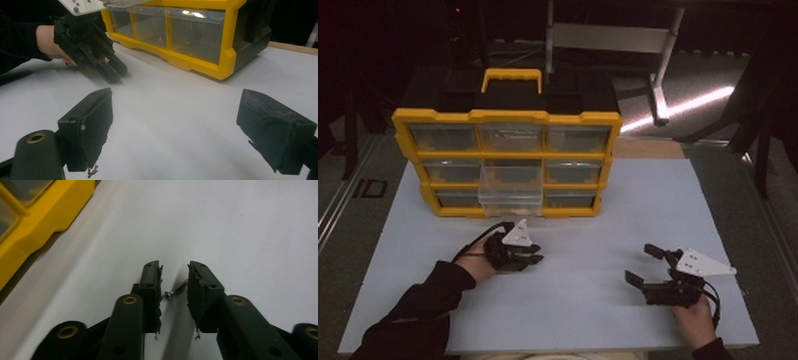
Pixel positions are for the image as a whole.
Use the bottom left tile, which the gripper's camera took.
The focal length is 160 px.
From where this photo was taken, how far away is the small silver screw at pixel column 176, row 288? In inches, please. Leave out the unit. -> 4.4
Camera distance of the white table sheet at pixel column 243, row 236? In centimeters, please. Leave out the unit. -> 13.0
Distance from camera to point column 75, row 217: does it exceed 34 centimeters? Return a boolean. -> false
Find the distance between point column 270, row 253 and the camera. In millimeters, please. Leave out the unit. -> 122
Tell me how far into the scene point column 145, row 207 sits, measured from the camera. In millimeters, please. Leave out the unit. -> 149
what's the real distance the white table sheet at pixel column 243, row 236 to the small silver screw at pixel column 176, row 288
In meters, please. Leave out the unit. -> 0.071
